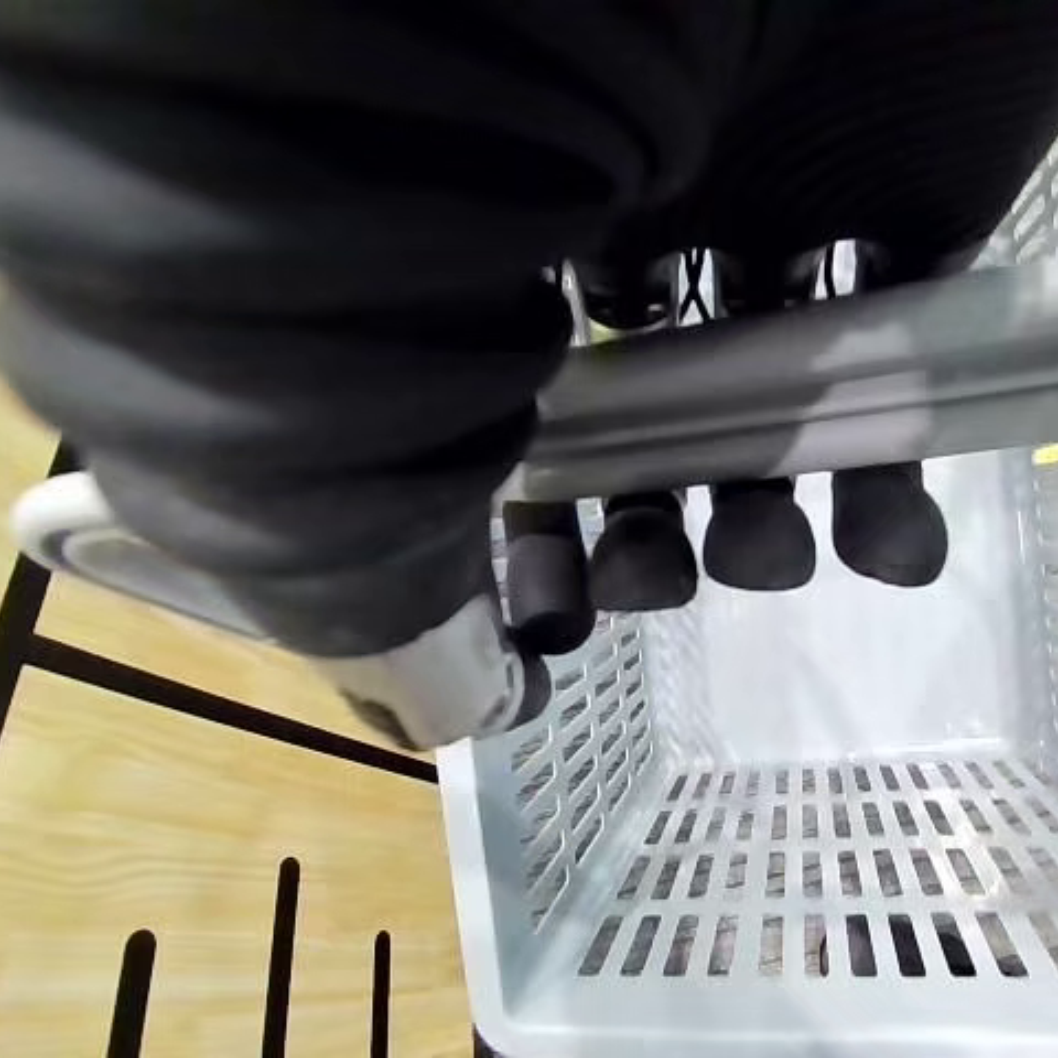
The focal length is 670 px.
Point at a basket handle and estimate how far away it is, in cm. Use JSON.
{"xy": [997, 355], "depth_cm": 7.9}
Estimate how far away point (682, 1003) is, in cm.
21.9
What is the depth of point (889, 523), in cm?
11.2
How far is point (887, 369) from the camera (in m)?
0.082
